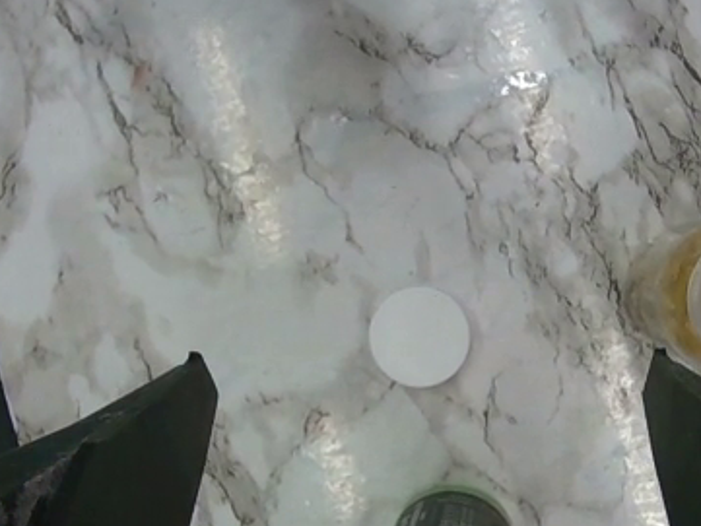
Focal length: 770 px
Is point <251, 323> more remote from the camera than point <694, 488>?
Yes

Tell me the distance from the camera to point <100, 47>. [inches] Digits only.
12.8

Now find how far point <212, 33> is from point <251, 323>. [inches] Digits only.
4.6

What's the spatial distance between point <694, 488> and point <100, 47>? [inches] Digits only.
11.4

So how far away from us is point <395, 261> in this picture? [inches] Digits only.
11.8

Check: point <272, 33> nearer than 6 inches to camera?
No

